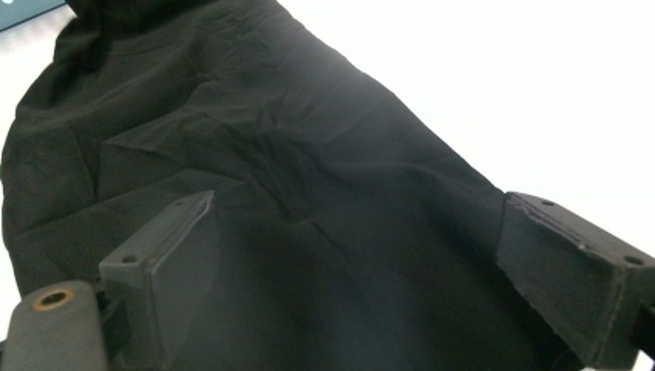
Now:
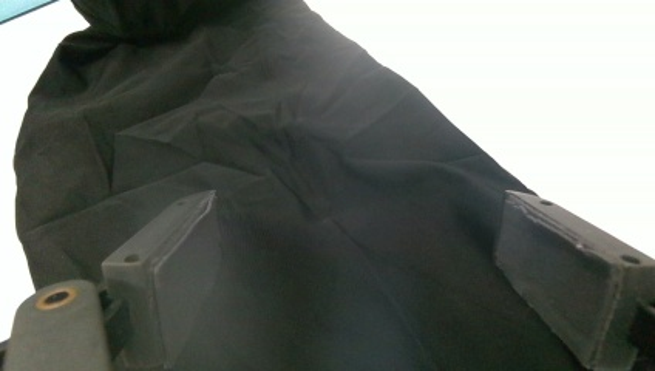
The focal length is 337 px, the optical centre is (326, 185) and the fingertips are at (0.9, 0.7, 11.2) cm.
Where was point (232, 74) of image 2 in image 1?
[216, 83]
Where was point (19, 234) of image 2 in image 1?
[5, 240]
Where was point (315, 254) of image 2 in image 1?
[294, 254]
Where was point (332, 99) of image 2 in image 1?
[312, 105]
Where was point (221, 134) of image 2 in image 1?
[204, 141]
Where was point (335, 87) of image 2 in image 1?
[315, 93]
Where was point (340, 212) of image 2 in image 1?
[318, 214]
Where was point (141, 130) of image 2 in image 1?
[126, 138]
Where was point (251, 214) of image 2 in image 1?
[232, 217]
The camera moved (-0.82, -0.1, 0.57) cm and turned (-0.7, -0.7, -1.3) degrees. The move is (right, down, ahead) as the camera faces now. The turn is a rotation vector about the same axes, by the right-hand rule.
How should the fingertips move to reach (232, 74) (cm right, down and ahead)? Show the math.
In image 1: (216, 83)
Lens distortion: small
With the camera's turn undone = (216, 83) rotated by (0.7, 0.7, 1.3) degrees = (223, 76)
Shift in x = 223 − 232 = -9 px, too small to triangulate
Estimated depth ≈ 21.4 cm
Right of the camera = (x − centre x) × depth ÷ focal length = (232 − 326) × 21.4 ÷ 337 = -6.0 cm
Down from the camera = (y − centre y) × depth ÷ focal length = (74 − 185) × 21.4 ÷ 337 = -7.0 cm
Offset = (right, down, depth) − fingertips = (-6.0, -7.0, 21.4) − (0.9, 0.7, 11.2) = (-6.9, -7.7, 10.2) cm
If I closed now, would that point be between the fingertips? no
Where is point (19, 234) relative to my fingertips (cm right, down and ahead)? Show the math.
In image 1: (5, 240)
Lens distortion: small
With the camera's turn undone = (5, 240) rotated by (0.7, 0.7, 1.3) degrees = (12, 228)
Shift in x = 12 − 19 = -7 px, too small to triangulate
Estimated depth ≈ 16.6 cm
Right of the camera ≈ -15.3 cm
Down from the camera ≈ 2.4 cm
Offset = (right, down, depth) − fingertips = (-15.3, 2.4, 16.6) − (0.9, 0.7, 11.2) = (-16.2, 1.7, 5.4) cm
If I closed now, would that point be between the fingertips? no
